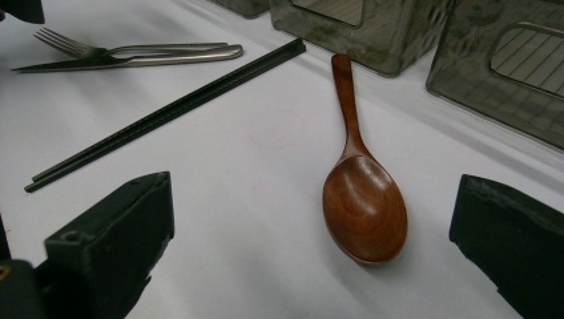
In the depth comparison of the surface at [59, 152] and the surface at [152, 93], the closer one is the surface at [59, 152].
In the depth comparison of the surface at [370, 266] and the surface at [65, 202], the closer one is the surface at [370, 266].
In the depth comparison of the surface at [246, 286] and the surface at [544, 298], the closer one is the surface at [544, 298].
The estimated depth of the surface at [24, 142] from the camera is 0.224 m.
